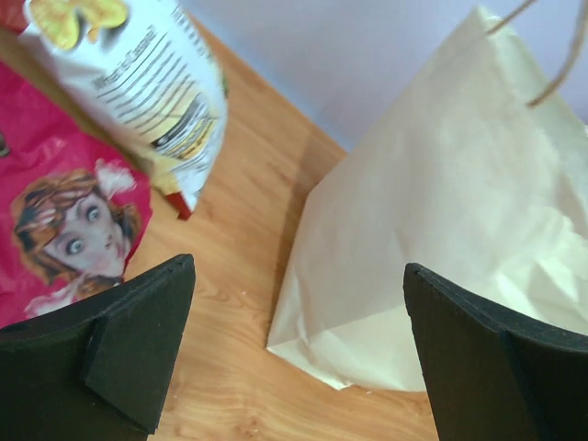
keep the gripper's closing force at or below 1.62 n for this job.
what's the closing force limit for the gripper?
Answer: the closing force limit is 1.62 n.
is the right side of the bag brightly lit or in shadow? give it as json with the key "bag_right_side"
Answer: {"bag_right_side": "brightly lit"}
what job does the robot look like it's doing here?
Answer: probably packing snacks into a bag
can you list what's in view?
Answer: two shiny packets, a pale bag with a handle, a wooden surface, dark gripper fingers
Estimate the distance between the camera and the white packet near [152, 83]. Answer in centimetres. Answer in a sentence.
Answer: The white packet near [152, 83] lies at roughly 27.4 cm from the camera.
